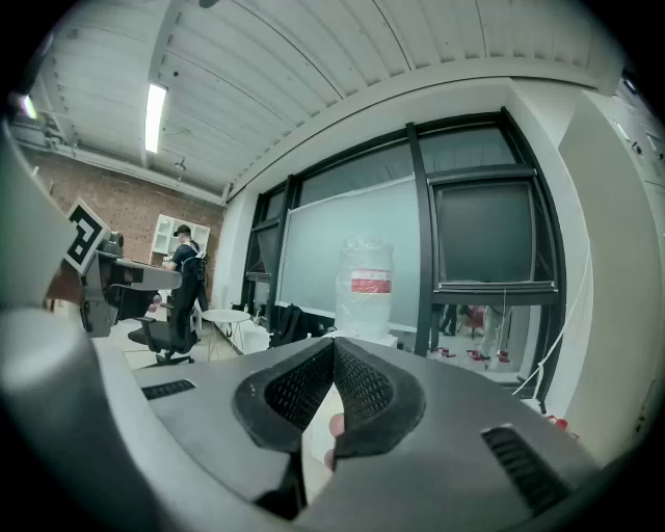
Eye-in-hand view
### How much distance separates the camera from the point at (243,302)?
It's about 2.34 metres away.

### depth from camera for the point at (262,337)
1.60 metres from the camera.

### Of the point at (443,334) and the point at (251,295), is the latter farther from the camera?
Yes

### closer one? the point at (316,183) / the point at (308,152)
The point at (308,152), it seems.

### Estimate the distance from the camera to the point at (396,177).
1.30 metres or so.

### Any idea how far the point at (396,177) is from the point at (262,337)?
Straight line: 2.18 metres.

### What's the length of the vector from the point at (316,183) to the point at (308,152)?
Close to 0.41 metres.

